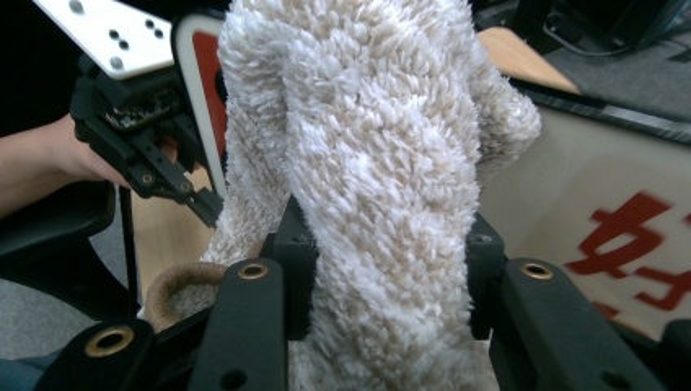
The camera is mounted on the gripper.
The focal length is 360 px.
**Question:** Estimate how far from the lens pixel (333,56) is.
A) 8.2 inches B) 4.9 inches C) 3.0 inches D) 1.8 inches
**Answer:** C

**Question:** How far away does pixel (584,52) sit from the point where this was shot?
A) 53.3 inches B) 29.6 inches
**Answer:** A

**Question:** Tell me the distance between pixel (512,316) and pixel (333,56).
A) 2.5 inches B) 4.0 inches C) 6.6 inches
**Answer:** A

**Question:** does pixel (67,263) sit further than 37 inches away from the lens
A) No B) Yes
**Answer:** A

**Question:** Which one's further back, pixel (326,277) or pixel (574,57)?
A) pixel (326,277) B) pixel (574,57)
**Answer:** B

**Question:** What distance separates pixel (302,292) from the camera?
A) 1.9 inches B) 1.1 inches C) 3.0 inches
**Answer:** C

